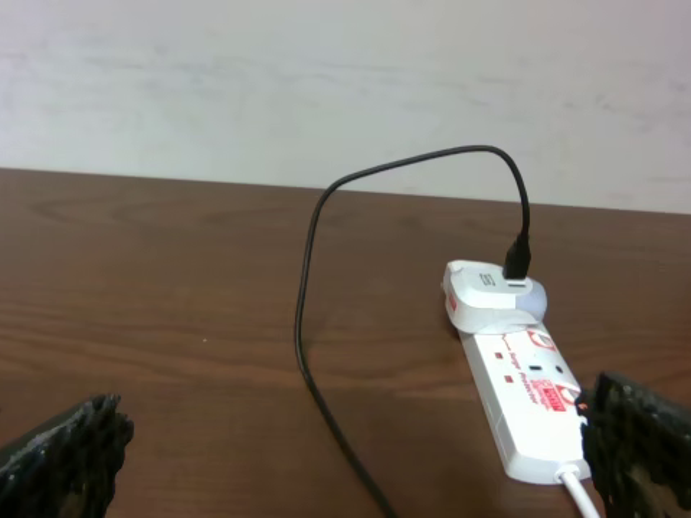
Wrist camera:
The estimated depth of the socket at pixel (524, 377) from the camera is 31 cm.
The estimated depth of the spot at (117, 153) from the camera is 58 cm.
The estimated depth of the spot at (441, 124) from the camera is 57 cm.
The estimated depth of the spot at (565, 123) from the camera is 58 cm.
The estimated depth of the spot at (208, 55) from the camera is 53 cm.
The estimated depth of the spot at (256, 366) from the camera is 33 cm.
